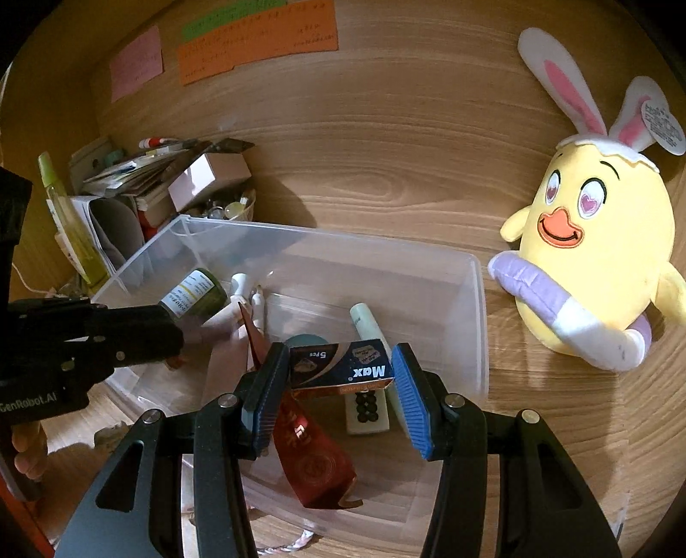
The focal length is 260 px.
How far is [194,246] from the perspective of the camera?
23.5 cm

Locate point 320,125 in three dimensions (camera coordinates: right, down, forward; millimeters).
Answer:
(-18, -165, 239)

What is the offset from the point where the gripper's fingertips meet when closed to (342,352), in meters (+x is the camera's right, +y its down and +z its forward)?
(0.001, -0.004, -0.004)

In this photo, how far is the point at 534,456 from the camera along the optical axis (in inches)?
1.80

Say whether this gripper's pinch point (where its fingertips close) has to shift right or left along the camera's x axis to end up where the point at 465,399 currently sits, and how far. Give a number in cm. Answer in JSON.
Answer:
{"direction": "right", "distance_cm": 4.1}

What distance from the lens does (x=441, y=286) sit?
7.07 inches

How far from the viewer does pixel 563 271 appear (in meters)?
0.126

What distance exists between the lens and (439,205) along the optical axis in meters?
0.263

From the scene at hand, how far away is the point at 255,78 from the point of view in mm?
212

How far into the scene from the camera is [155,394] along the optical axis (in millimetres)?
167

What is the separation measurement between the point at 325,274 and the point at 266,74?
0.223 meters

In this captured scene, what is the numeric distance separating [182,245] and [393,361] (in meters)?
0.220

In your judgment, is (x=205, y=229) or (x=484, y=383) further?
(x=205, y=229)

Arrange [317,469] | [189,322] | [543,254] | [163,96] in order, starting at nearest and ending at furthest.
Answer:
1. [317,469]
2. [543,254]
3. [189,322]
4. [163,96]

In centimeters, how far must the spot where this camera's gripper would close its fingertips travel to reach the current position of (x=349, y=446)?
6.5

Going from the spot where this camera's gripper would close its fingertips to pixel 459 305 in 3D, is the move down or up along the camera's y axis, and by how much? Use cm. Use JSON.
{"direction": "up", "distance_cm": 2.2}

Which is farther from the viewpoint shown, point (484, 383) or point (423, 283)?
point (423, 283)

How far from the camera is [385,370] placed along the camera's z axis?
11.7cm

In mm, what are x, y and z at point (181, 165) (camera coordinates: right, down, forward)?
(-166, -126, 225)

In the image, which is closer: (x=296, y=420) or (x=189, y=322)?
(x=296, y=420)

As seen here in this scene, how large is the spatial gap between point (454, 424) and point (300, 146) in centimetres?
28.4

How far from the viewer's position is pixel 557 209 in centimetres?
13.5

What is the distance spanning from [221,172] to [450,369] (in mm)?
274

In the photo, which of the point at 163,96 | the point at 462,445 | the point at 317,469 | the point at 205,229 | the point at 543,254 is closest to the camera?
the point at 462,445

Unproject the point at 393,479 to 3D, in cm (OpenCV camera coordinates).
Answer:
(3.3, 11.6, 12.5)

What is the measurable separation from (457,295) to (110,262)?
352mm

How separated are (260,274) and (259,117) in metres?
0.178
